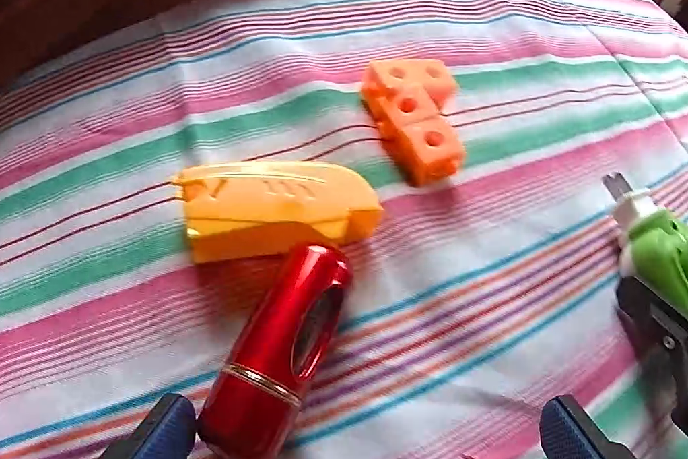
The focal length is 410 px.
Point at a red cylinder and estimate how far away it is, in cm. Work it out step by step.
Pixel: (277, 357)
Edges: (239, 334), (316, 372)
Size in pixels = √((316 - 239)² + (372 - 334)²) = 86 px
Real size ≈ 2.5 cm
Depth = focal length × real size / size in pixels = 410 × 2.5 / 86 = 11.9 cm
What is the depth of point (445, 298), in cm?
15.4
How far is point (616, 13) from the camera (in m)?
0.317
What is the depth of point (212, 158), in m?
0.157
